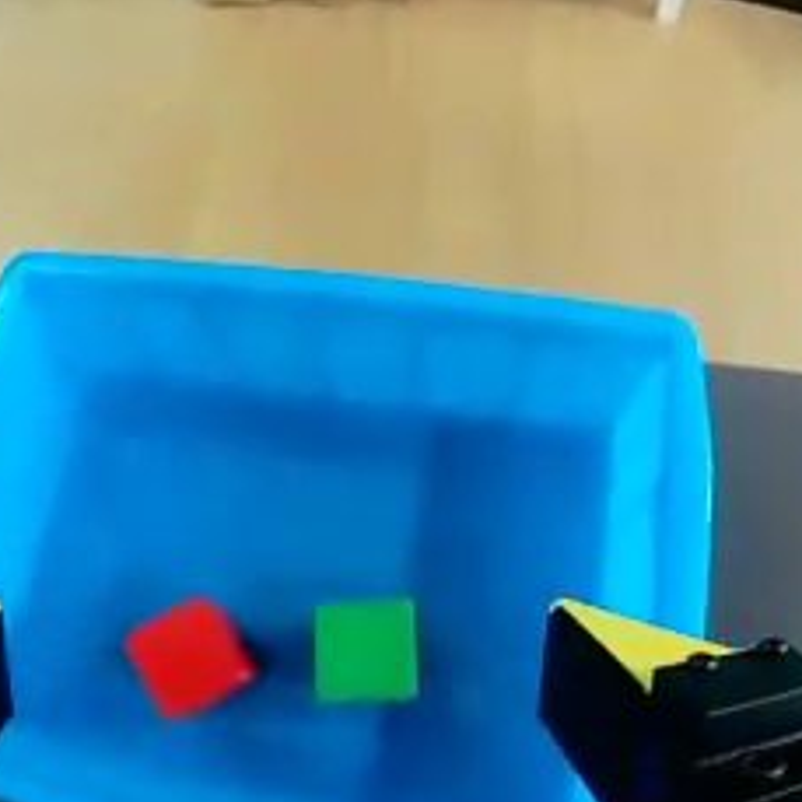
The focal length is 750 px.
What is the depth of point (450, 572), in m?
0.24
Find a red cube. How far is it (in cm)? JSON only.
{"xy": [187, 653], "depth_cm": 21.1}
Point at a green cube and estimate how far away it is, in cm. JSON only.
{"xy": [365, 642], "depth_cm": 20.7}
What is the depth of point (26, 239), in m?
1.32
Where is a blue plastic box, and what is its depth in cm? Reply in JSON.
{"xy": [264, 443], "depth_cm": 27.3}
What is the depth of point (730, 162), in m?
1.19
